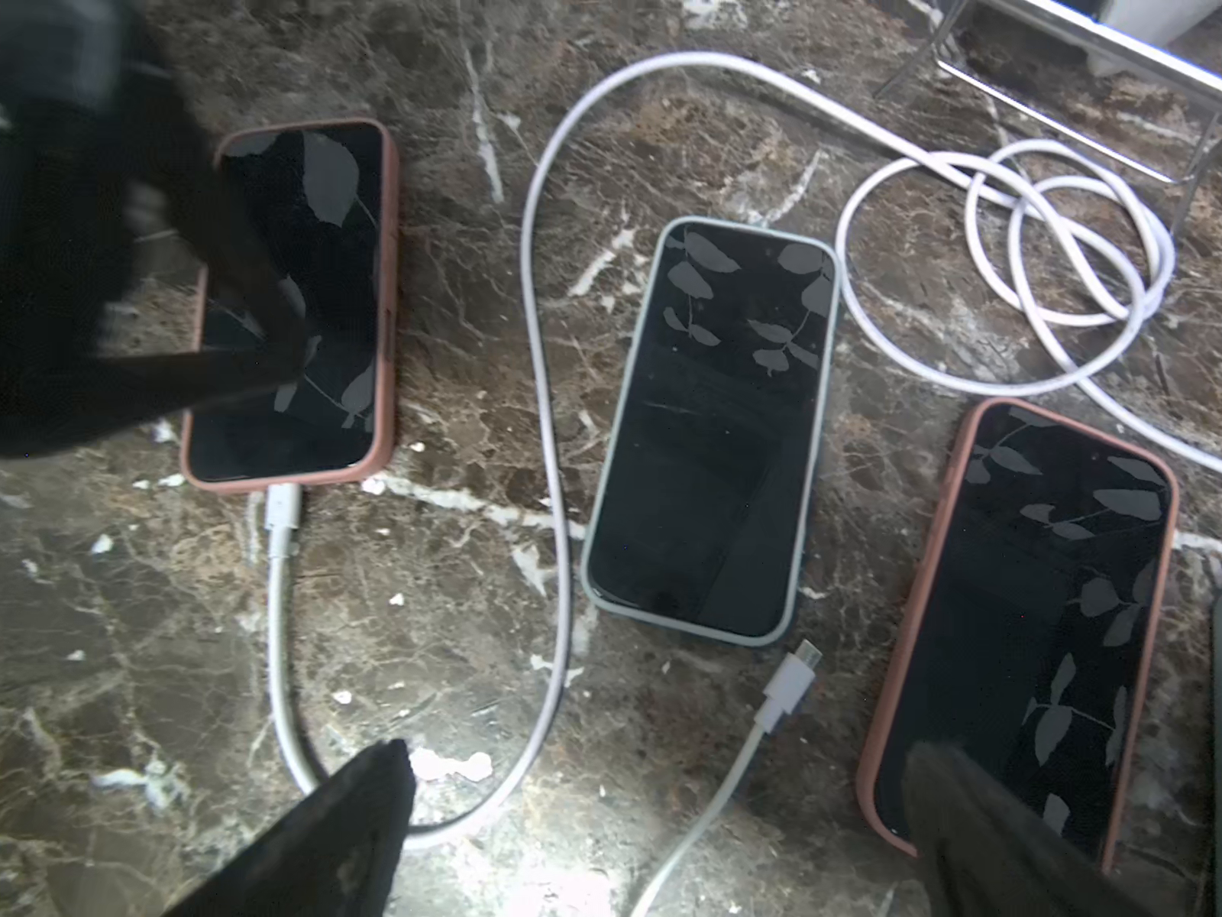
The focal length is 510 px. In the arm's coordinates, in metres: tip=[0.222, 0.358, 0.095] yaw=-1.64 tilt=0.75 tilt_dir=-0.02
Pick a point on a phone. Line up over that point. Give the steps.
Phone: at (692, 545)
Spot straight below the gripper: (664, 701)
Gap right in the image ≈ 0.010 m
Gap up in the image ≈ 0.048 m
Image right, in the arm's axes = (cos(yaw), sin(yaw)) = (cos(-1.64), sin(-1.64)) = (-0.069, -0.998)
Image up, in the arm's axes = (-sin(yaw), cos(yaw)) = (0.998, -0.069)
Move = gap right × image right + gap up × image up = 0.010 × (-0.069, -0.998) + 0.048 × (0.998, -0.069) = (0.047, -0.013) m
Goal = tip + move = (0.222, 0.358) + (0.047, -0.013) = (0.269, 0.345) m
Length of the move = √(0.047² + (-0.013)²) = 0.049 m
Lined up before moving (within 0.02 m)? 0.049 ≥ 0.02, so no
